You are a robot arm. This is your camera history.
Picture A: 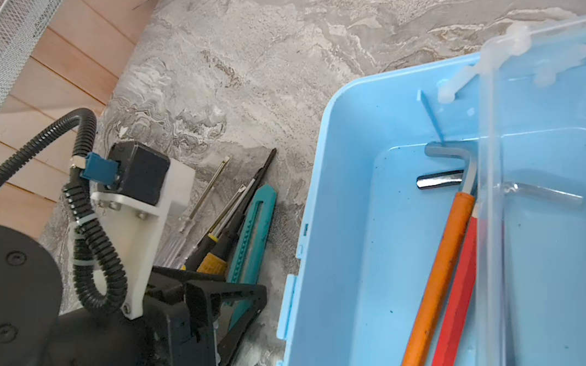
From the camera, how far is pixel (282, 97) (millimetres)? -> 377 mm.
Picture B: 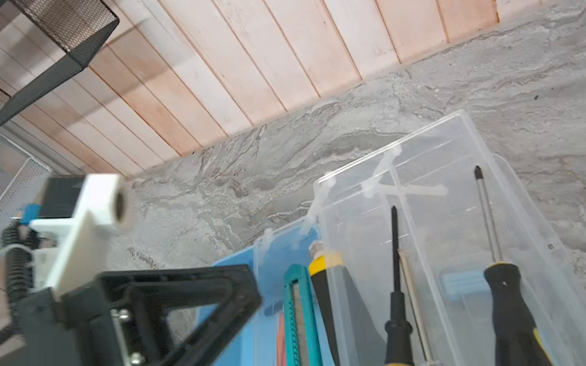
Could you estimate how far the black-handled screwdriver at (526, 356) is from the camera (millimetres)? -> 165 mm.
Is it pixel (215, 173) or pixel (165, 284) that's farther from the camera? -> Pixel (215, 173).
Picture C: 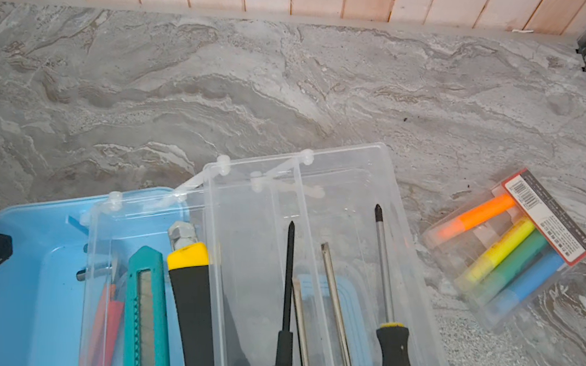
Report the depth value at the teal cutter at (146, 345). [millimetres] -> 241 mm.
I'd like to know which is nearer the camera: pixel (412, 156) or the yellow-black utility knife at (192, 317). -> The yellow-black utility knife at (192, 317).
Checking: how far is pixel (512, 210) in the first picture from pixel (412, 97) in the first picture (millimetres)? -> 87 mm.
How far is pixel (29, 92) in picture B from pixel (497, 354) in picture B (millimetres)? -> 678 mm.
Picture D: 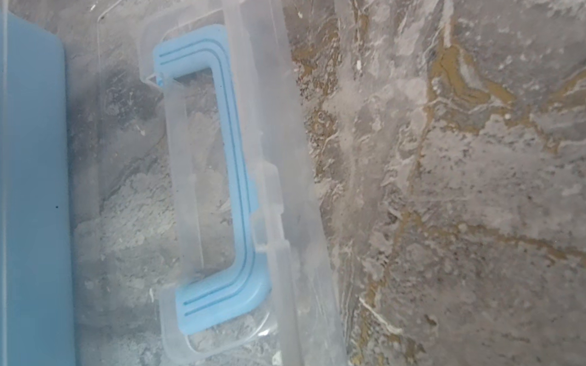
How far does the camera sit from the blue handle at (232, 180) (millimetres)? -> 165 mm.
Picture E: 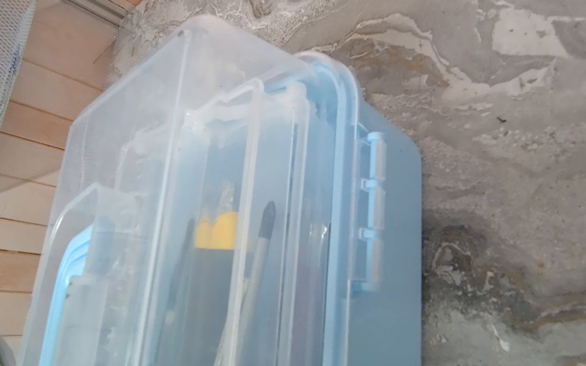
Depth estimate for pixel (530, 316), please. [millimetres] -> 140 mm.
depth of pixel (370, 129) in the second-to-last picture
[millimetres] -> 138 mm.
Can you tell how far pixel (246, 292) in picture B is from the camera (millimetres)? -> 207 mm.
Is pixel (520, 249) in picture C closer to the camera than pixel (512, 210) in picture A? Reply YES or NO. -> NO.
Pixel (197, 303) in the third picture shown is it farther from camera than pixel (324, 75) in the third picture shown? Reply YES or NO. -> NO.
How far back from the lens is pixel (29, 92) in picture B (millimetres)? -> 573 mm.
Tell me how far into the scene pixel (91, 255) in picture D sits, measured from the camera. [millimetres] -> 210 mm.
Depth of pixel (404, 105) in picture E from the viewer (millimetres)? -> 201 mm.
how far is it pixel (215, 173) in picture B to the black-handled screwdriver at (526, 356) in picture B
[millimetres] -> 549 mm.
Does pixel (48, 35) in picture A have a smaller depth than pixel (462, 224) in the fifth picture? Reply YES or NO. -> NO.
